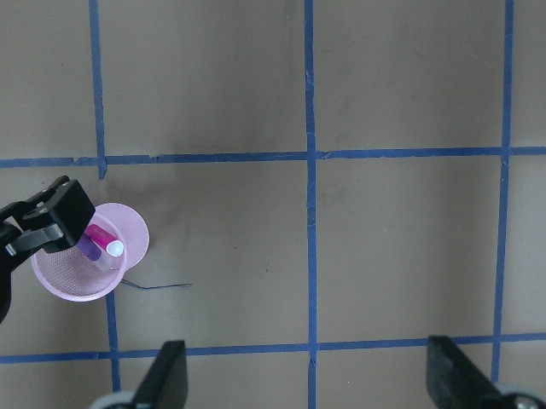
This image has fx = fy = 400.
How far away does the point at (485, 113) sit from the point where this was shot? Depth: 47.9cm.
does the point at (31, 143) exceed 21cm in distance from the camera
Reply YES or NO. YES
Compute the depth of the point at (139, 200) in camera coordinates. I'd say 47.2cm.
